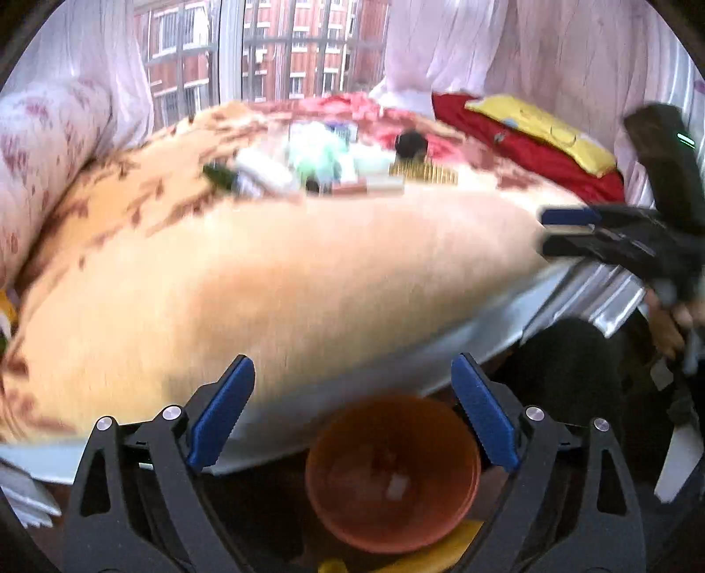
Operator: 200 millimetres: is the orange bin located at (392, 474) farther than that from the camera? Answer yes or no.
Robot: Yes.
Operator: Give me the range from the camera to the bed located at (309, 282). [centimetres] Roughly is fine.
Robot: 17
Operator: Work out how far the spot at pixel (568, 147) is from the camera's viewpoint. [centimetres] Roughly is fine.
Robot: 40
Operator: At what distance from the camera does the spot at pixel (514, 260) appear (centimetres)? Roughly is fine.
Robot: 23
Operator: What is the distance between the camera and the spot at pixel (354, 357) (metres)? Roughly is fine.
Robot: 0.18
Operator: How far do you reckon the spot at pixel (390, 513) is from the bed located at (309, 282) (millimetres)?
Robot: 510
